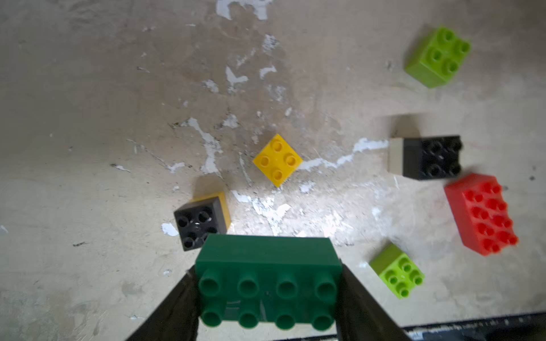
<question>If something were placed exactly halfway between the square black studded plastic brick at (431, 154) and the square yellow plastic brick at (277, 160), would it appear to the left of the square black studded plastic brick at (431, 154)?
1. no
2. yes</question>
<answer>2. yes</answer>
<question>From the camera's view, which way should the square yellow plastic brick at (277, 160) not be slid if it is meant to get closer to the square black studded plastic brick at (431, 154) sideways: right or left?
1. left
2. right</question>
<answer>1. left</answer>
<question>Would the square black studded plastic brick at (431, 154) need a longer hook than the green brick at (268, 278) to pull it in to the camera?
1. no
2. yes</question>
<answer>2. yes</answer>
